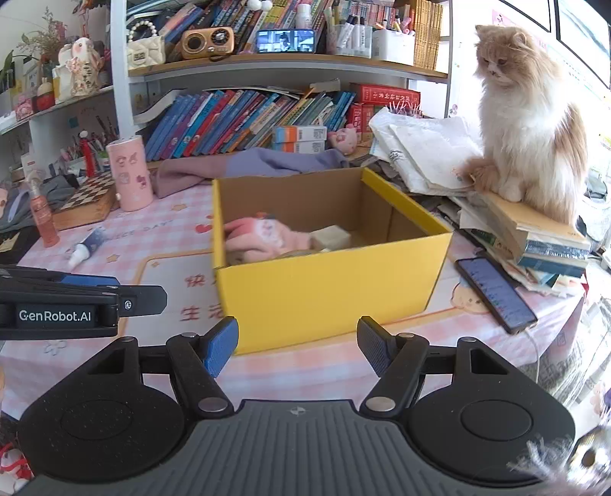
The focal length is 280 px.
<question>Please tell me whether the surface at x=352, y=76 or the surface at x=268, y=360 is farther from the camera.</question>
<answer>the surface at x=352, y=76</answer>
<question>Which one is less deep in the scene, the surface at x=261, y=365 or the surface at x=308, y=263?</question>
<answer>the surface at x=308, y=263</answer>
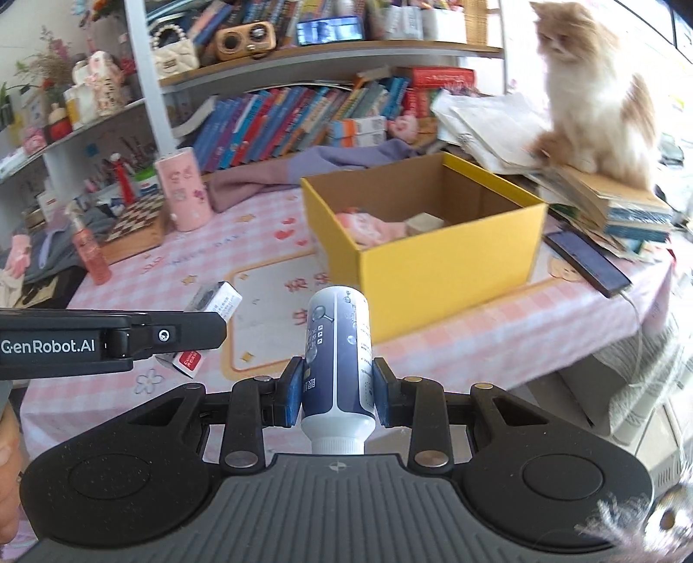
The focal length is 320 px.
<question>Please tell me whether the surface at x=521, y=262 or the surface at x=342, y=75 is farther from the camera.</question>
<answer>the surface at x=342, y=75</answer>
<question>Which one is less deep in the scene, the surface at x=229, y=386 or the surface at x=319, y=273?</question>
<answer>the surface at x=229, y=386</answer>
